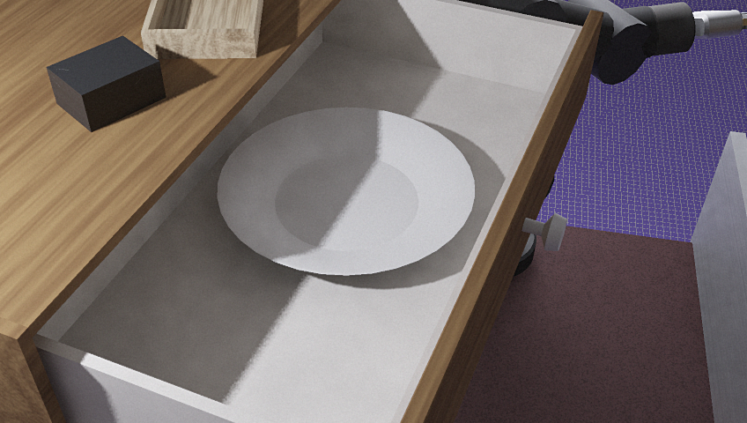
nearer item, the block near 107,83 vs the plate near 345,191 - The block
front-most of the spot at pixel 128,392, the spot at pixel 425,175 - The spot at pixel 128,392
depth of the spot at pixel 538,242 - 127.5 cm
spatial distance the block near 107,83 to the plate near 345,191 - 20.9 cm
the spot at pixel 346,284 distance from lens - 62.9 cm
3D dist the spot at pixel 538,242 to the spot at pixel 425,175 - 60.7 cm
